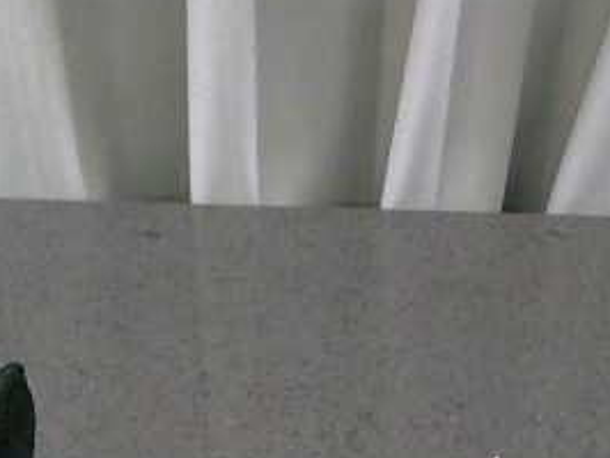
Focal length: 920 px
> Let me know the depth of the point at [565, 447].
0.466 m
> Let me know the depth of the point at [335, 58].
0.603 m
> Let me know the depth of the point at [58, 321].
0.546 m
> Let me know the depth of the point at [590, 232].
0.633 m
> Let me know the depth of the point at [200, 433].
0.471 m
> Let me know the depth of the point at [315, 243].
0.617 m
